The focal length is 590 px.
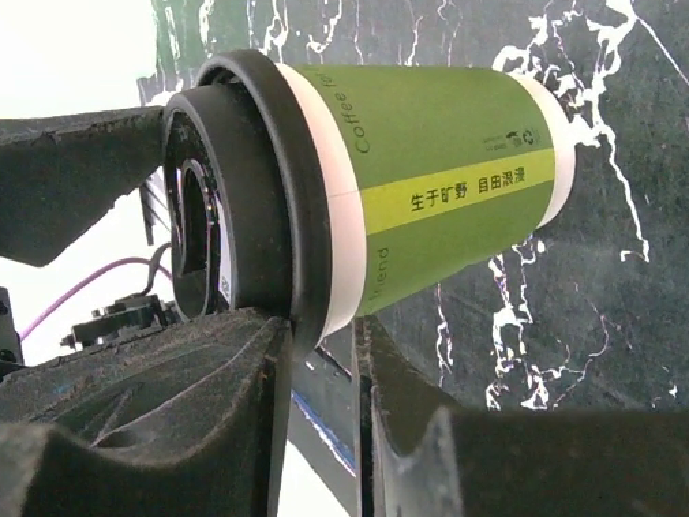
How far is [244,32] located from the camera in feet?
1.32

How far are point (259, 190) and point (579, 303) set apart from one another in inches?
5.28

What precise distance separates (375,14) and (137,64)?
402mm

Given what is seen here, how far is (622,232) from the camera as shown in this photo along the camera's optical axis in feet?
0.63

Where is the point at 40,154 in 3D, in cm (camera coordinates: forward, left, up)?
(17.1, 8.8, 3.0)

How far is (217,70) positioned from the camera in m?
0.16

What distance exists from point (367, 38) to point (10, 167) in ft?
0.58

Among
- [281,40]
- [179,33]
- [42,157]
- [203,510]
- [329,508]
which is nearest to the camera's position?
[203,510]

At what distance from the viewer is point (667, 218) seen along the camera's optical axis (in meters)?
0.18

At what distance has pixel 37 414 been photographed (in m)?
0.12

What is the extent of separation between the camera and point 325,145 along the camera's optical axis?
0.467ft

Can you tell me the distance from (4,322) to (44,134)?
67 mm

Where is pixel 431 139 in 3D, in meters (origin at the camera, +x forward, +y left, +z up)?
(0.159, -0.024, 0.032)

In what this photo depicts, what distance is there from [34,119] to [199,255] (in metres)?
0.06

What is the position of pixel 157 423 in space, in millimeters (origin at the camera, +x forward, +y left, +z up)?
(79, 25, -22)

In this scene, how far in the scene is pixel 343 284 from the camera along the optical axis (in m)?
0.15

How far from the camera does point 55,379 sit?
12.3cm

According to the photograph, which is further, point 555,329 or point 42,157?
point 555,329

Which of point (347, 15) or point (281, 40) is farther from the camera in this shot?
point (281, 40)

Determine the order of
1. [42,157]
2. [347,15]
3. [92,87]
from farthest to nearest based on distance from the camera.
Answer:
[92,87] → [347,15] → [42,157]

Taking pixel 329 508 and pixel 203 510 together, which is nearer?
pixel 203 510

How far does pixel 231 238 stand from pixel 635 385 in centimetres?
15.0

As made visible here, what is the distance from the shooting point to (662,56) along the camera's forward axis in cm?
16.7
